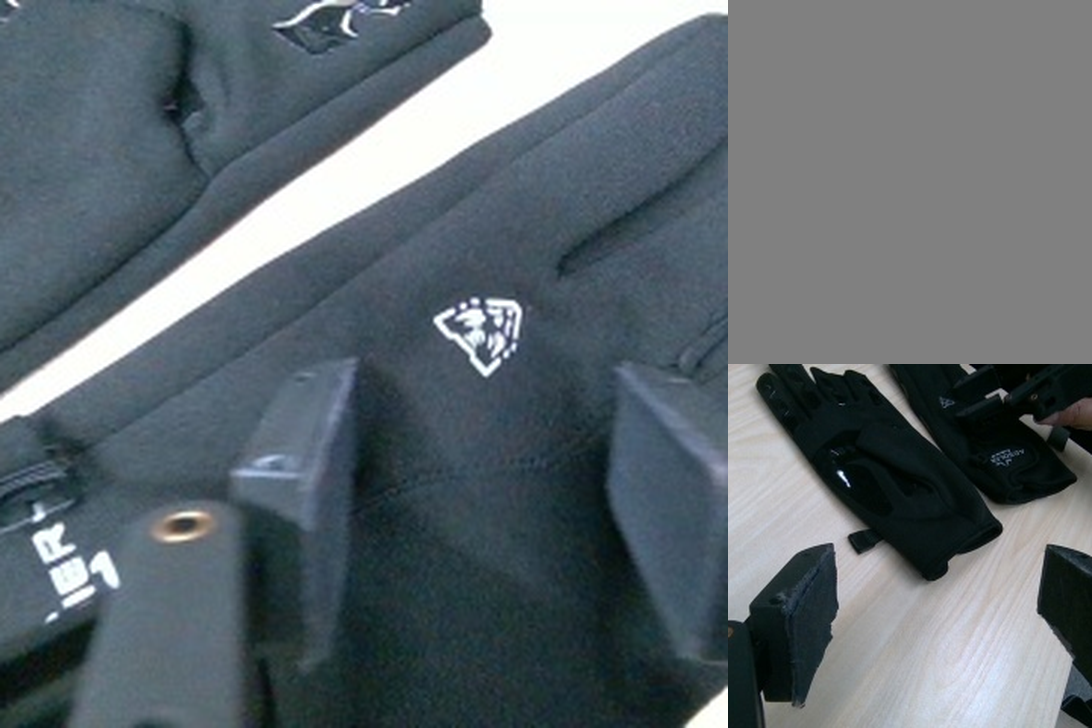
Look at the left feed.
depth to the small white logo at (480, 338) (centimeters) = 9.4
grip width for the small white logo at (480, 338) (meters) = 0.010
